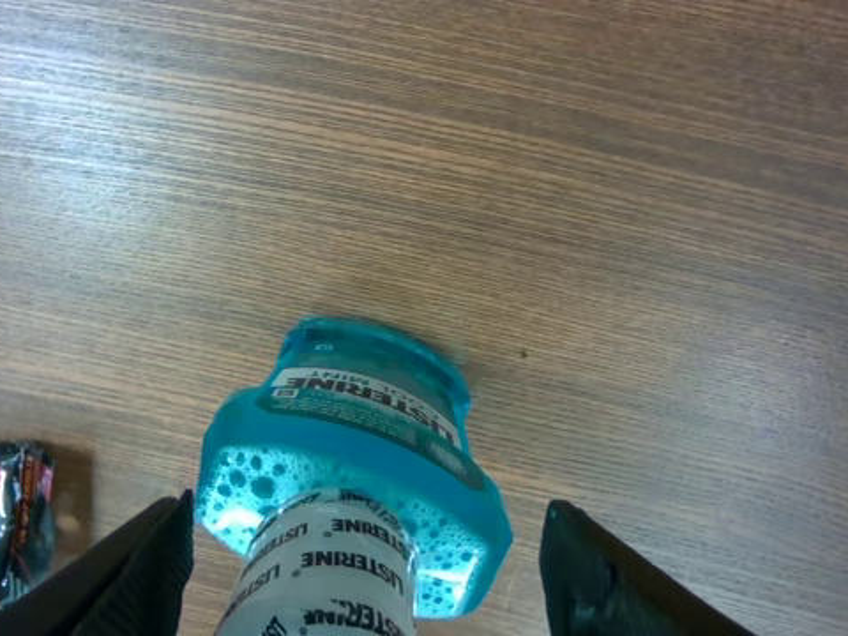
- What is the depth gap between the gripper fingertips and the mouthwash bottle, along the approach direction only in cm? Leave out the unit.
= 1.8
- For alignment with the mouthwash bottle, what lateral step should the arm take in cm?
= 0.3 left
